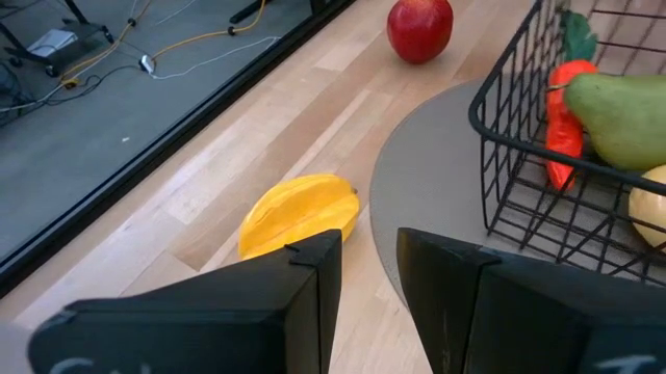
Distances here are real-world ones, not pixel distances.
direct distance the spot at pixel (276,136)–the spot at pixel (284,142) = 1.7 cm
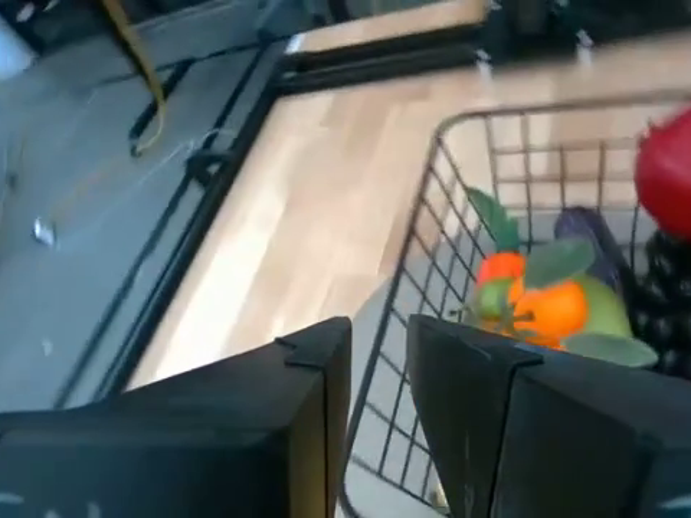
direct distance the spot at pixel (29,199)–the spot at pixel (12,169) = 44.8 cm
